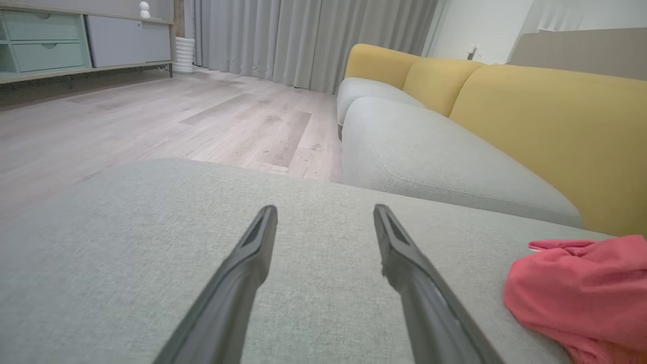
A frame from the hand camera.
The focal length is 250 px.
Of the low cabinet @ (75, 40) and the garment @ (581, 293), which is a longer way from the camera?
The low cabinet
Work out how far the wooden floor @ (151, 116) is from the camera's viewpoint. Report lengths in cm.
146.1 cm
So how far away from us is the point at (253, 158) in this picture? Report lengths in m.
1.247 m
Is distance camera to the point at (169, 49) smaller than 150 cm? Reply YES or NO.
NO
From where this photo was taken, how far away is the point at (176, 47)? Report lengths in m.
2.498 m
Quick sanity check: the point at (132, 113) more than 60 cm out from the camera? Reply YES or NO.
YES
